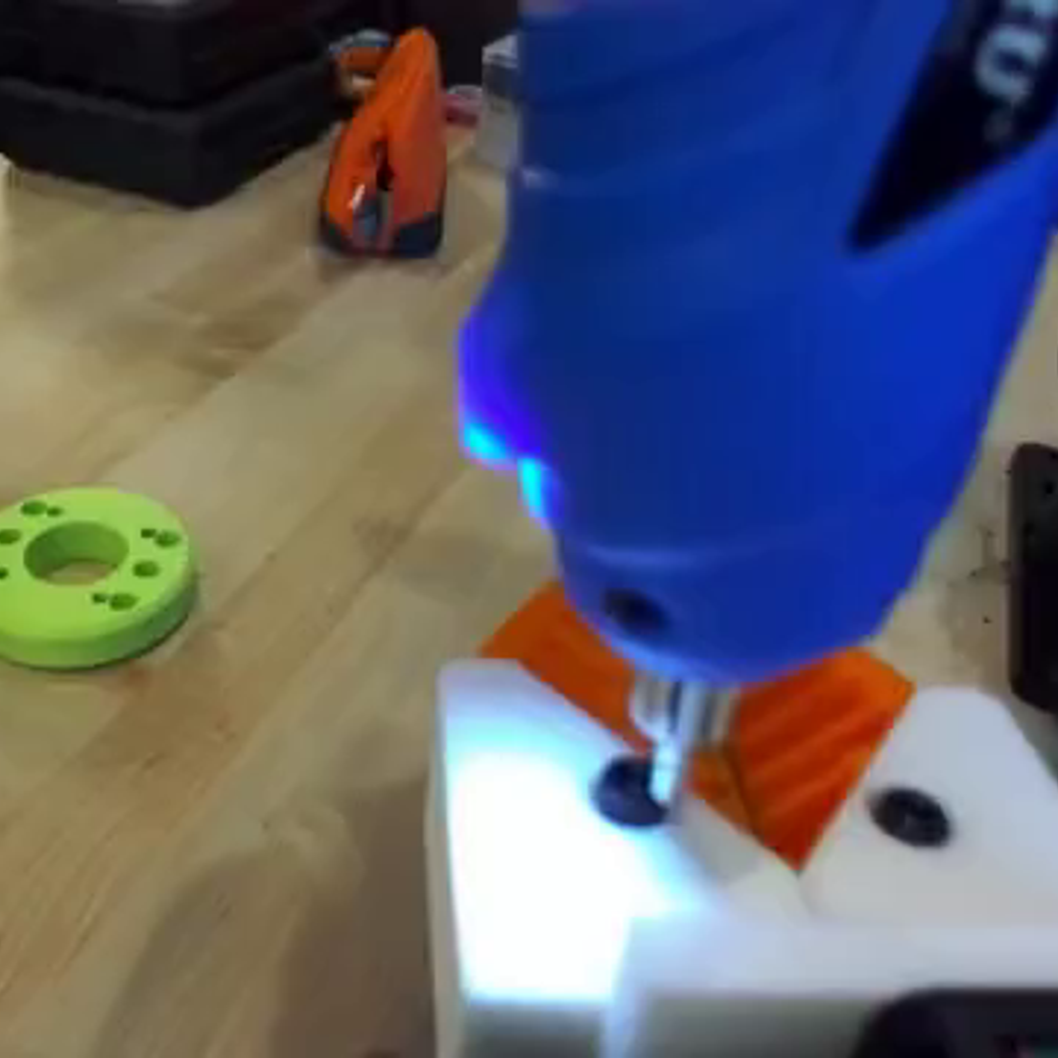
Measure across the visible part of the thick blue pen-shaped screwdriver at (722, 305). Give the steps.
True size ~ 5.3 cm
Edges: (498, 262), (1006, 360)
Apparent size = sqrt((1006 - 498)**2 + (360 - 262)**2) = 517 px
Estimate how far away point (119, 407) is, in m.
0.529
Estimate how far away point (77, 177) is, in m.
0.754
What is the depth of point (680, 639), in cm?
12.7
